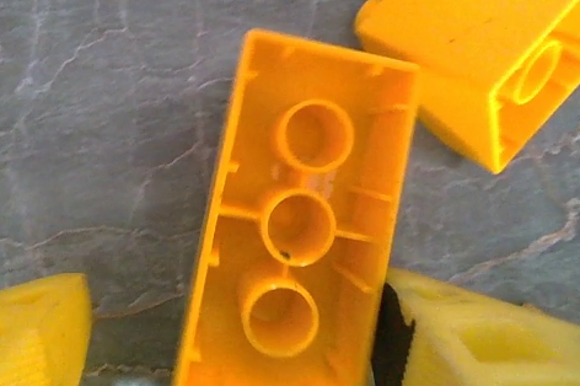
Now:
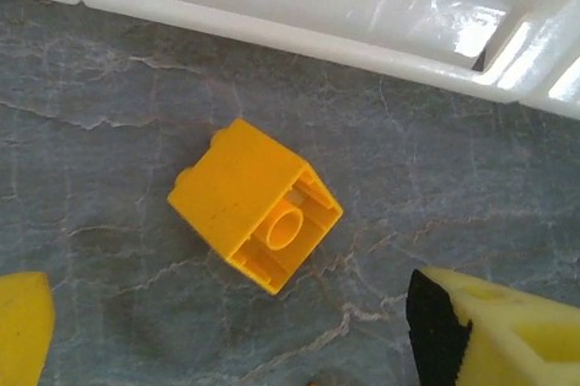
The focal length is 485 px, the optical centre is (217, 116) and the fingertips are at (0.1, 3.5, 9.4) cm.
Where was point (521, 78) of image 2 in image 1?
out of view
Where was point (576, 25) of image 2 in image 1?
out of view
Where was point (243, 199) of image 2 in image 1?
[503, 13]
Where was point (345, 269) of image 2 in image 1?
[573, 153]
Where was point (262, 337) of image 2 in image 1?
[459, 238]
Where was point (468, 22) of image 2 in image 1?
out of view
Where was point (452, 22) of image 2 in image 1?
out of view
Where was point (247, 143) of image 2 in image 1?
out of view
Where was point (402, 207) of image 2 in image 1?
out of view
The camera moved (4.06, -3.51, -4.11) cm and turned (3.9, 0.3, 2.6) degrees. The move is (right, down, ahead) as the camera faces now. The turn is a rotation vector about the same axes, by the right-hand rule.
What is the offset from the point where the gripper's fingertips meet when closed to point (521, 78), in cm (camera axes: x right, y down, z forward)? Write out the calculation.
Match in image 1: out of view, so can't triangulate
Depth ≈ 12.1 cm
Right of the camera = (x - centre x) · depth / focal length = (521 - 217) · 12.1 / 485 = 7.6 cm
Down from the camera = (y - centre y) · depth / focal length = (78 - 116) · 12.1 / 485 = -0.9 cm
From the fingertips = (right, down, depth) - fingertips = (7.6, -0.9, 12.1) - (0.1, 3.5, 9.4) = (7.5, -4.4, 2.7) cm
Between the fingers? no
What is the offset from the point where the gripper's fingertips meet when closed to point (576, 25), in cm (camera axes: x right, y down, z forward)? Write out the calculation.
Match in image 1: out of view, so can't triangulate
Depth ≈ 10.9 cm
Right of the camera = (x - centre x) · depth / focal length = (576 - 217) · 10.9 / 485 = 8.1 cm
Down from the camera = (y - centre y) · depth / focal length = (25 - 116) · 10.9 / 485 = -2.0 cm
From the fingertips = (right, down, depth) - fingertips = (8.1, -2.0, 10.9) - (0.1, 3.5, 9.4) = (8.0, -5.5, 1.5) cm
Between the fingers? no
